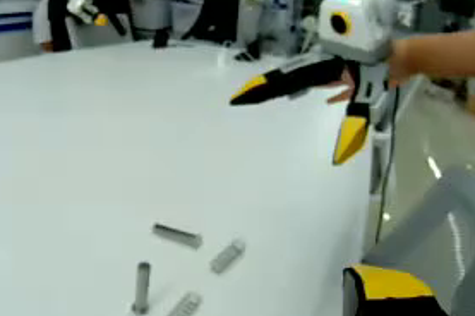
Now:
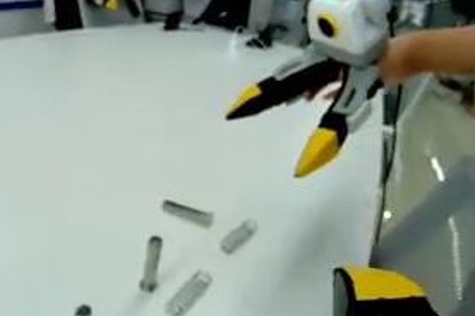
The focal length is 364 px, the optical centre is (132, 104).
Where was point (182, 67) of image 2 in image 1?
[171, 86]
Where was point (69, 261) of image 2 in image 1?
[63, 287]
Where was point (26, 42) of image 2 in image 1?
[17, 64]
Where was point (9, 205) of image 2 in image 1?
[3, 233]
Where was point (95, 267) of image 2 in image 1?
[88, 291]
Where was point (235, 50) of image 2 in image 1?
[224, 65]
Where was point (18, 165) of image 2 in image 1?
[10, 193]
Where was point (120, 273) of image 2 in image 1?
[112, 295]
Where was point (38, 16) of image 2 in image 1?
[28, 38]
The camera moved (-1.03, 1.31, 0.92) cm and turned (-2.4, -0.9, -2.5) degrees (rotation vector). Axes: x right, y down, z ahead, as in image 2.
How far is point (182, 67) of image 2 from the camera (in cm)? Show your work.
In image 1: (171, 86)
Lens distortion: small
Without the rotation = (171, 86) rotated by (2.4, 0.9, 2.5) degrees = (178, 72)
Shift in y = 72 - 67 = 5 px, too small to triangulate
Depth ≈ 104.4 cm
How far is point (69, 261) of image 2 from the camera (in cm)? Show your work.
In image 1: (63, 287)
Lens distortion: too large to triangulate
Depth ≈ 32.1 cm
